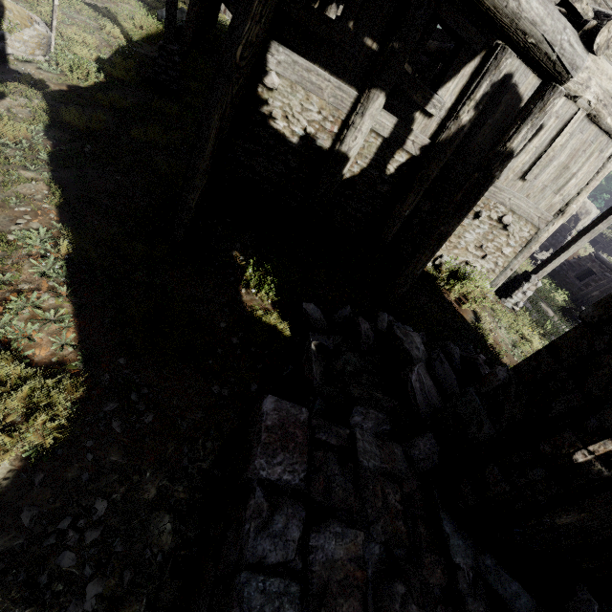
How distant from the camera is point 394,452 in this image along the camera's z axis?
3.71 m

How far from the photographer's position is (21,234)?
14.6 feet

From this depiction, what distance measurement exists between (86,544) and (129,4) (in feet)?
69.7

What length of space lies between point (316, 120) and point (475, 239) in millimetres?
5920

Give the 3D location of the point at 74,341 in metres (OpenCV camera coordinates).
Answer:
(-2.86, 0.44, 3.77)

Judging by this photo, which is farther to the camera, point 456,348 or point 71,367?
point 456,348

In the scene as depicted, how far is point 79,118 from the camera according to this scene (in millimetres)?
6918

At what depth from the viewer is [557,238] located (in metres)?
21.1

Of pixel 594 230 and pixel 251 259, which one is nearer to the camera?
pixel 251 259

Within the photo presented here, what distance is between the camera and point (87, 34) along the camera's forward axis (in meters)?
10.2

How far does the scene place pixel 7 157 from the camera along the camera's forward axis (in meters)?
5.48

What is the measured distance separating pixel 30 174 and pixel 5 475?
5190 mm

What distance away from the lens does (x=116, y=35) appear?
11648 millimetres

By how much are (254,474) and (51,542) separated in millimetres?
1765

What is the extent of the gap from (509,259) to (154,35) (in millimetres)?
16783

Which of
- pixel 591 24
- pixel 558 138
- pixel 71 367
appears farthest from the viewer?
pixel 558 138

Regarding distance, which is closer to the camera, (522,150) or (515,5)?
(515,5)

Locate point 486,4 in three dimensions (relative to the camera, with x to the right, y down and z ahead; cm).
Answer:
(238, -398, 404)

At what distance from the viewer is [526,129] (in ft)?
16.7

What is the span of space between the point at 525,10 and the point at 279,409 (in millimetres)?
6021

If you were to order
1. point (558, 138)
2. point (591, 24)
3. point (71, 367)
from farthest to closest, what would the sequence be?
1. point (558, 138)
2. point (591, 24)
3. point (71, 367)

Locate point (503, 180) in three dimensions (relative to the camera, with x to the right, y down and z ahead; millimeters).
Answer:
(5188, -3304, 8039)

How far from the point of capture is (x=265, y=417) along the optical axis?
306 centimetres
